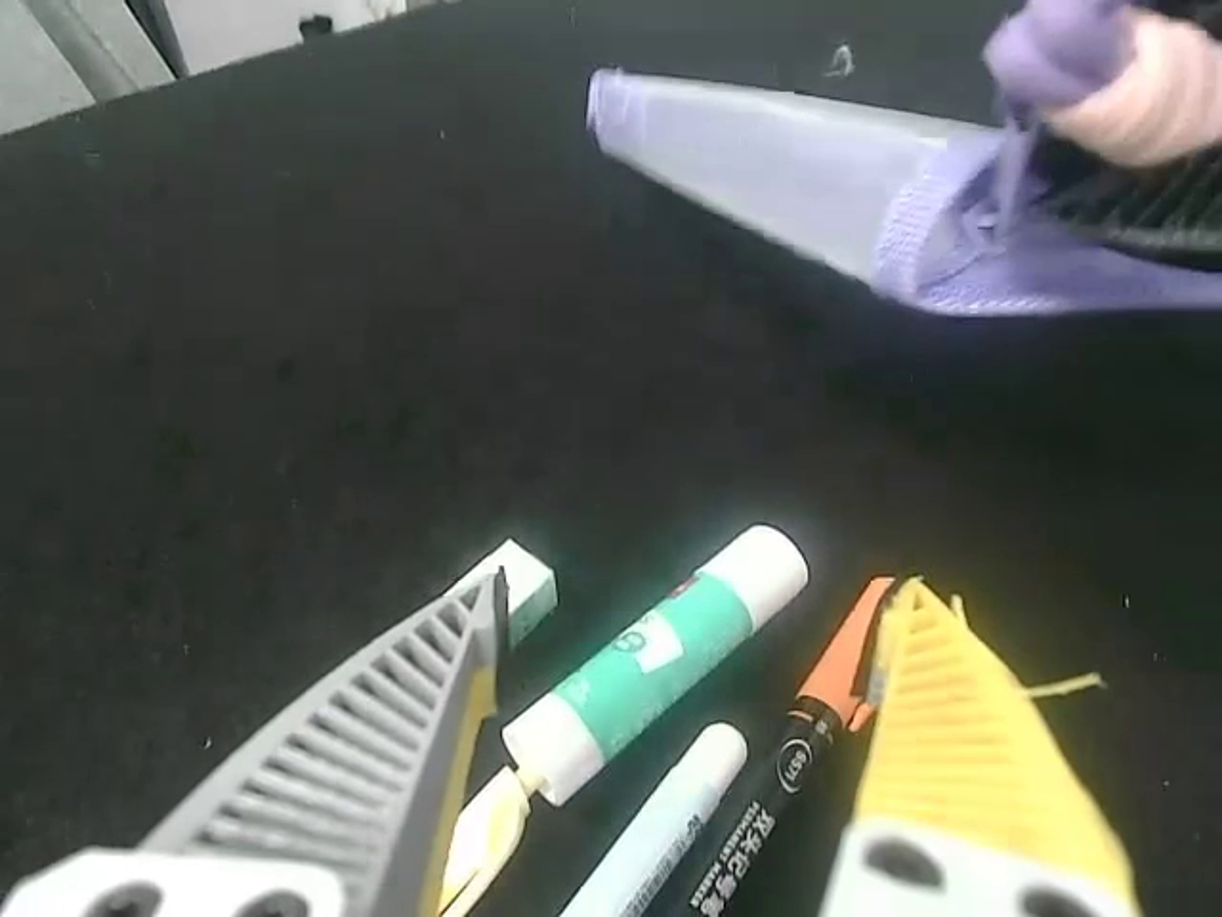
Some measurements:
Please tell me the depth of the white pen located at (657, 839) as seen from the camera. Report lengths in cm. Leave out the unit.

17.9

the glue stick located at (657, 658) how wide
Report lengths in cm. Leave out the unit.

2.0

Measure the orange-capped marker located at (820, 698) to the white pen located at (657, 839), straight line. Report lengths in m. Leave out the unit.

0.048

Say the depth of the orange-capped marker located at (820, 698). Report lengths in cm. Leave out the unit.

19.7

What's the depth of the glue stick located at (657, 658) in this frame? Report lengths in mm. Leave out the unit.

198

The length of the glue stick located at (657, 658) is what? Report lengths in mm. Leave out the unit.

86

